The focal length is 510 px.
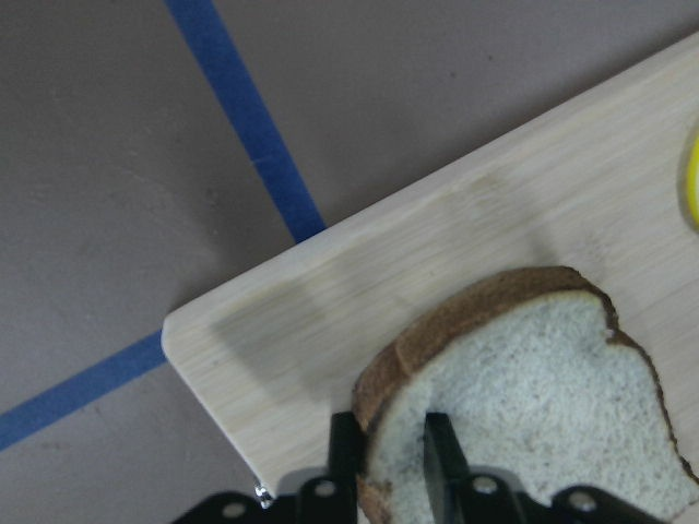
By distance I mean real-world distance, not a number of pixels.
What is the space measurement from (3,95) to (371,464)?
0.124 m

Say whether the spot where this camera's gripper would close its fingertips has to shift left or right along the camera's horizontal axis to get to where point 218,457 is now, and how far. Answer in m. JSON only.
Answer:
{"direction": "left", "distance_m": 0.051}

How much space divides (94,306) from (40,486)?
0.058m

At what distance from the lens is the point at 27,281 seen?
0.395 ft

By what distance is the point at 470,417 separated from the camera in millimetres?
139

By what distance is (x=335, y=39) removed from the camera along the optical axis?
0.393ft

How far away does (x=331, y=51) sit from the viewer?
0.121m

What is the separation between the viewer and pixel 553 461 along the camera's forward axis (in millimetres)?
150

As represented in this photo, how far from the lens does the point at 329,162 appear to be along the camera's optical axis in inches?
5.08

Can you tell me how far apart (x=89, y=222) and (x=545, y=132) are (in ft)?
0.376

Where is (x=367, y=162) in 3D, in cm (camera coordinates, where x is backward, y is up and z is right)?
(-13.2, 2.6, 0.4)

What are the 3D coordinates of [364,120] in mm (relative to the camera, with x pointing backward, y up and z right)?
(-128, 36, 3)

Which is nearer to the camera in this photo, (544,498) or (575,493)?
(575,493)

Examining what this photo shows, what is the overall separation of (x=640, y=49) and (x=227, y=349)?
13.7cm

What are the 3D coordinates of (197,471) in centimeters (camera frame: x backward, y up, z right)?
(-15.1, -6.2, -4.6)

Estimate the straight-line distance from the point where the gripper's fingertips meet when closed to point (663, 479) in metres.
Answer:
0.091

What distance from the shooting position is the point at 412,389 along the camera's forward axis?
0.132 metres

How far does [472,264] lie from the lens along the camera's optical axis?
0.135 meters

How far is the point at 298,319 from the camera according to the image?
0.128m

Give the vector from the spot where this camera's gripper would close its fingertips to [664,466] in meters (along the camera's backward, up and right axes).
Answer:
(-0.003, -0.009, 0.089)

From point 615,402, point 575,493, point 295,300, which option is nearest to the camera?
point 575,493

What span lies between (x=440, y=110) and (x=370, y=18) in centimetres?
2.9

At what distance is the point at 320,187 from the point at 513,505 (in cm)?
8.6

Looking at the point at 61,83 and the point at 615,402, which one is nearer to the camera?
the point at 61,83

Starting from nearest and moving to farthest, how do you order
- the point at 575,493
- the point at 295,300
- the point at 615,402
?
the point at 575,493, the point at 295,300, the point at 615,402
